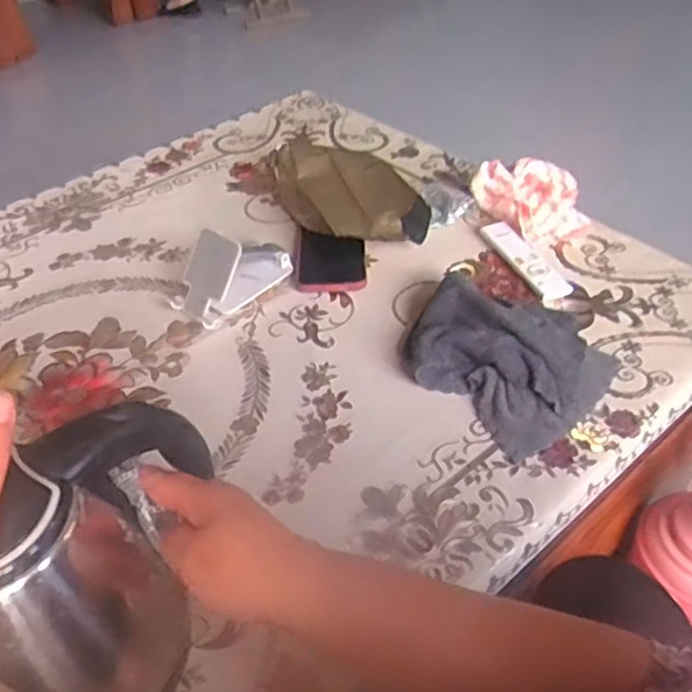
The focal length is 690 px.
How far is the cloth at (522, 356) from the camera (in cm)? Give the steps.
Edge pixels: (431, 295), (583, 418)
Physical size ≈ 19.4 cm
Size in pixels = √((583 − 431)² + (418 − 295)²) = 196 px
Distance from the camera = focal length × physical size ÷ size in pixels = 690 × 19.4 ÷ 196 = 68.3 cm
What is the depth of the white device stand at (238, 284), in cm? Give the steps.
Edge pixels: (248, 246), (210, 329)
Physical size ≈ 10.1 cm
Size in pixels = √((248 − 210)² + (329 − 246)²) = 91 px
Distance from the camera = focal length × physical size ÷ size in pixels = 690 × 10.1 ÷ 91 = 76.6 cm
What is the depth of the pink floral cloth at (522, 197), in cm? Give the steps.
Edge pixels: (484, 162), (582, 229)
Physical size ≈ 15.4 cm
Size in pixels = √((582 − 484)² + (229 − 162)²) = 119 px
Distance from the camera = focal length × physical size ÷ size in pixels = 690 × 15.4 ÷ 119 = 89.3 cm
